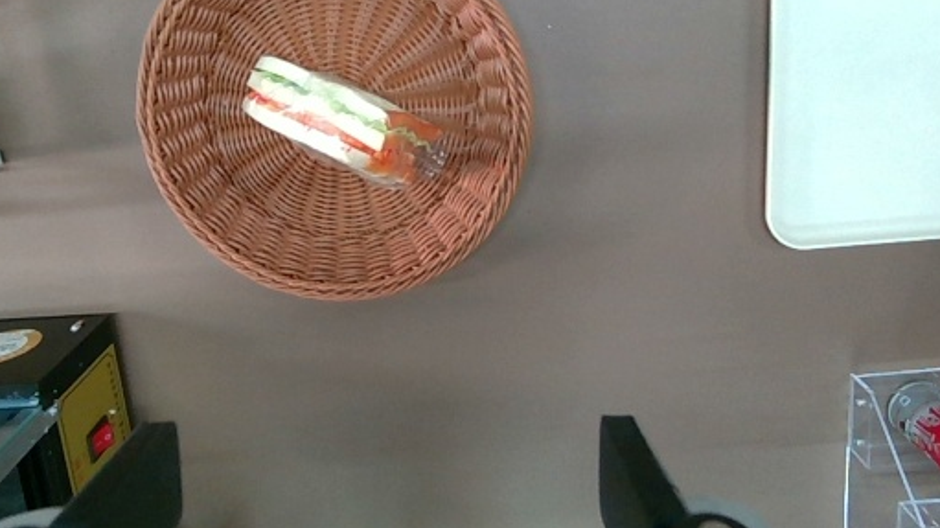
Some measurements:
- How far should I advance the hand so its fingertips are level with the basket located at 212,194? No need to be exact. Tell me briefly.
- 16 inches more.
- To get my fingers lined up with the basket located at 212,194, which way and how far do I move sideways? No need to be exact. Tell me briefly.
- Roughly 7 inches to the left for the basket located at 212,194.
